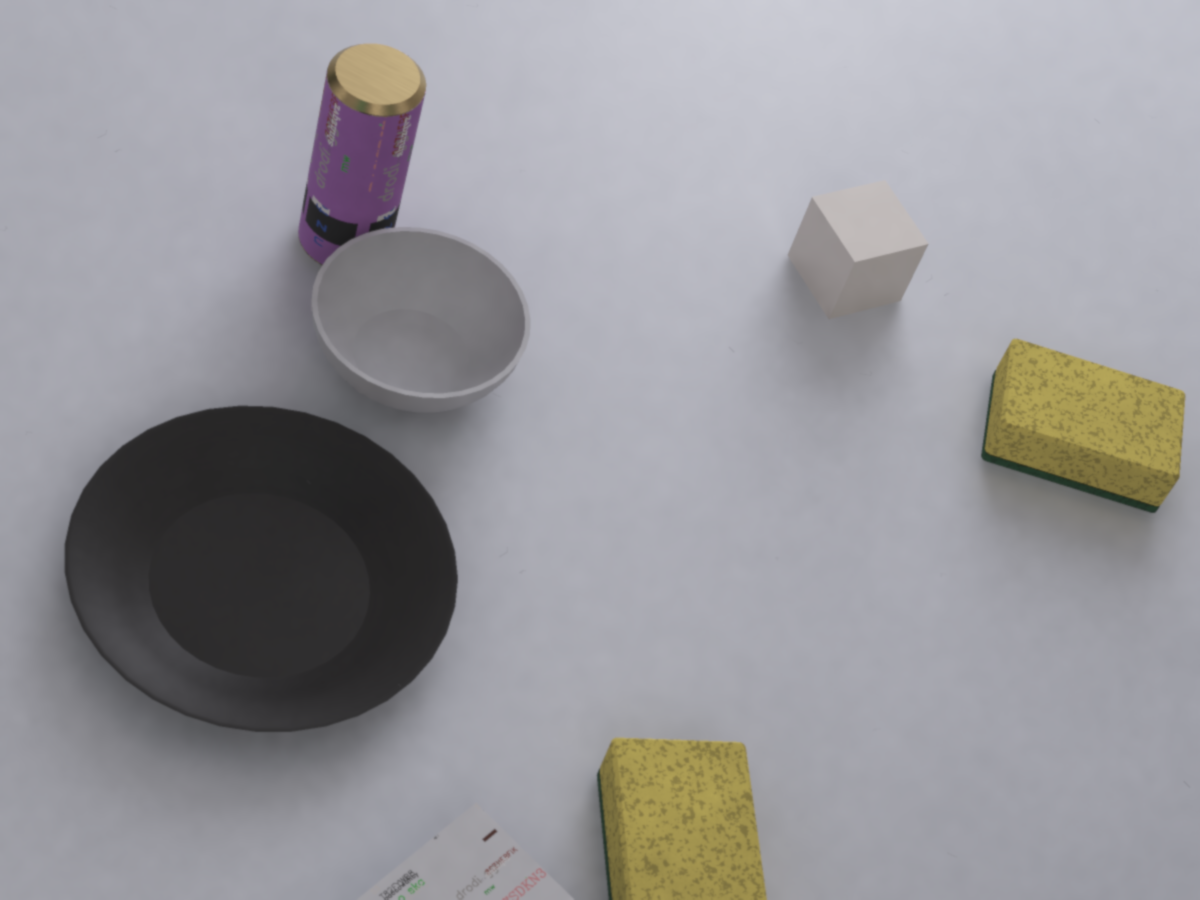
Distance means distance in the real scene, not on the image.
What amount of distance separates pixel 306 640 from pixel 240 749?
69mm

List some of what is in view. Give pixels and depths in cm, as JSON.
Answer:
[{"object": "sponge", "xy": [1084, 426], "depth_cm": 137.1}, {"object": "can", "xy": [360, 146], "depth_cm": 128.2}]

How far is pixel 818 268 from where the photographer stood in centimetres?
142.3

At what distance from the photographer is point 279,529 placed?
124.8 cm

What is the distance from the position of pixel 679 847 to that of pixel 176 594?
0.925ft

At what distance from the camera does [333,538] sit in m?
1.252

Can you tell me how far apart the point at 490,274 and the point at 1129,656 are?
1.342 feet

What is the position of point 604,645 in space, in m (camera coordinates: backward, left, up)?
(-1.254, -0.002, -0.101)

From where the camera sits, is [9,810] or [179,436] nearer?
[9,810]

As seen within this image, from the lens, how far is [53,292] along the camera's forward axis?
1.313m

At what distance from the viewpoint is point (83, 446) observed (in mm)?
1257

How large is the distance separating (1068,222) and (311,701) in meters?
0.614

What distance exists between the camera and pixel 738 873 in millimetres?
1150

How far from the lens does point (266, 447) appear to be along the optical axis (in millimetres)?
1264

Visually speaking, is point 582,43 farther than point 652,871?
Yes

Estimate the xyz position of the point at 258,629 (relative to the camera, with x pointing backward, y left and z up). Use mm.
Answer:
(-1209, 170, -90)

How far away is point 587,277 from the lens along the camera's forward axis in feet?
4.609
